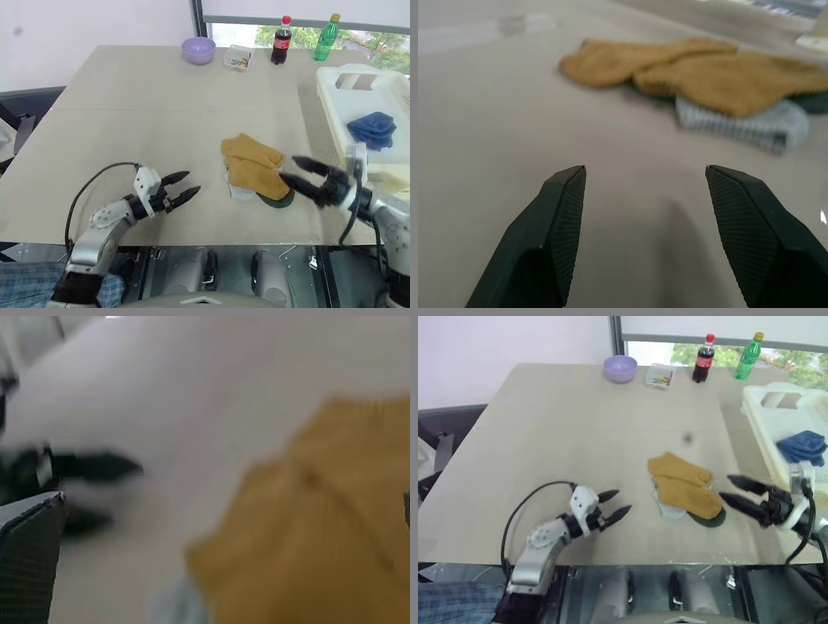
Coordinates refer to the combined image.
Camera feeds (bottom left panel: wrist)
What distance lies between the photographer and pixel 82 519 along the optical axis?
0.34 meters

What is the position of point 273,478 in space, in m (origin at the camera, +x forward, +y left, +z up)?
(0.263, -0.036, -0.004)

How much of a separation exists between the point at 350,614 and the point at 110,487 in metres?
0.23

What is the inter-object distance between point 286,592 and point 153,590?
0.09 meters

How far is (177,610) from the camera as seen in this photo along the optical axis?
0.24m

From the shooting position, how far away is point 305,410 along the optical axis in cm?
32.5

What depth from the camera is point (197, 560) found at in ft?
0.79

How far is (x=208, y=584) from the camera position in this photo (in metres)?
0.22

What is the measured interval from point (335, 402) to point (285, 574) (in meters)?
0.14

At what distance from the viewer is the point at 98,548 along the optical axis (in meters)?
0.32

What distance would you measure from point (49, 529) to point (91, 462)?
240mm

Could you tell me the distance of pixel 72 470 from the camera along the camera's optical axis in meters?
0.33

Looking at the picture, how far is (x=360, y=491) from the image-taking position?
0.743 ft

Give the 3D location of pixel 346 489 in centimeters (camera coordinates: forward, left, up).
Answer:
(23.3, -6.6, -0.9)

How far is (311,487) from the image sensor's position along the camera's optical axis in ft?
0.80

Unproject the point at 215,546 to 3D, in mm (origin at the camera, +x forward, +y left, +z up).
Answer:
(242, -5, -37)

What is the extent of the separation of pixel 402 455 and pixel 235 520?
8.7 cm
